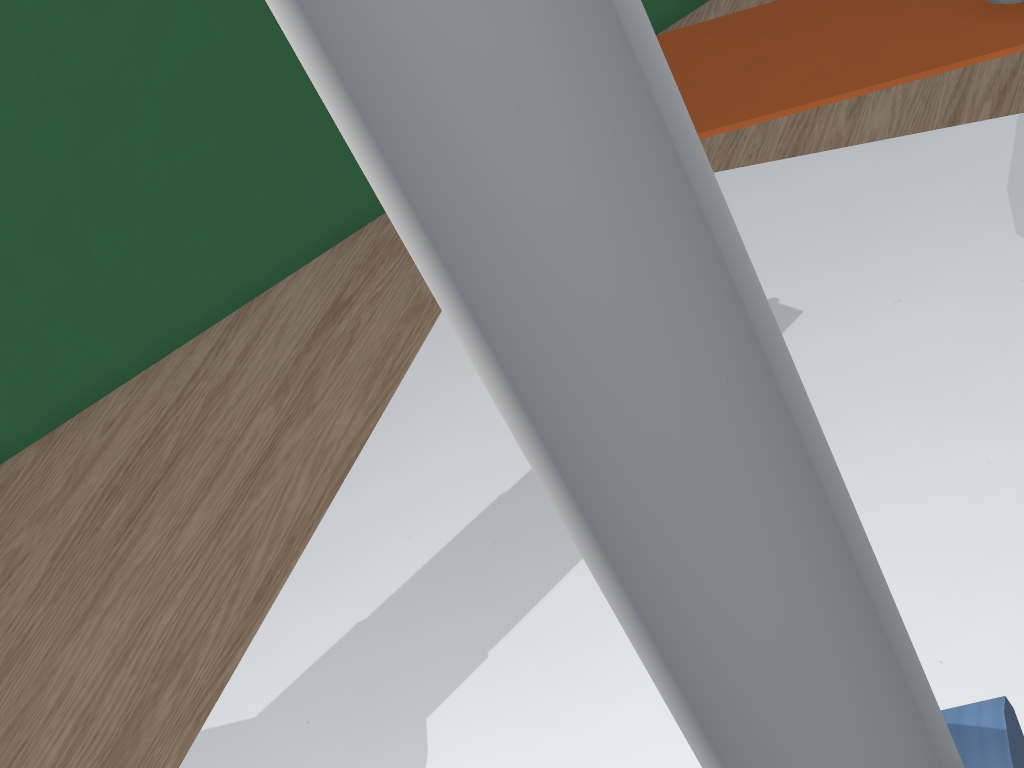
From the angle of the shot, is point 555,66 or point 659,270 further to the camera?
point 659,270

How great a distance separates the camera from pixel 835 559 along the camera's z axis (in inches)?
17.22

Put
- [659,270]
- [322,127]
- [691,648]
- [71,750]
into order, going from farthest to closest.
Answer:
1. [322,127]
2. [71,750]
3. [691,648]
4. [659,270]

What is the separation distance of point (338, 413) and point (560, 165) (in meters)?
2.89

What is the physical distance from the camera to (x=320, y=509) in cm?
301.8

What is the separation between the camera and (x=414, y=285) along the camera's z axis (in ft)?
11.48

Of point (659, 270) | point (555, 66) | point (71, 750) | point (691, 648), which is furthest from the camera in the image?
point (71, 750)

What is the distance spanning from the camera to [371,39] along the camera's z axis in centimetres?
33.2

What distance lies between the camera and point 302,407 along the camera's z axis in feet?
10.78

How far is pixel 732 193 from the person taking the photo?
1.34m

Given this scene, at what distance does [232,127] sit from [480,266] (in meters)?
3.27

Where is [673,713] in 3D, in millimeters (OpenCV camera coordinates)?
(33, 67, 472)

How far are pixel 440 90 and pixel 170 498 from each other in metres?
2.90

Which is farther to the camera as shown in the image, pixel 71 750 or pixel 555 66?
pixel 71 750

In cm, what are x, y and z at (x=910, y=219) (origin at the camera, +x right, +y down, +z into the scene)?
(21.2, -8.7, 123.8)

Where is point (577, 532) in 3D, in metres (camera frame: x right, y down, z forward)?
(0.012, 0.027, 0.426)

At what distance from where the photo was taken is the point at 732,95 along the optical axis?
69.37 inches

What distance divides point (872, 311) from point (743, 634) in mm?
752

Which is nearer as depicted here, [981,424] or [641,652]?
[641,652]

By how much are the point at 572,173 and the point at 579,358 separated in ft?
0.12

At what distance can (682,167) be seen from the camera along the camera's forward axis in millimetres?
370

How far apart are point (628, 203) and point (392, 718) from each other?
681 mm

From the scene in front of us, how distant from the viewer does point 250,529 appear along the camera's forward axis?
3.04 meters
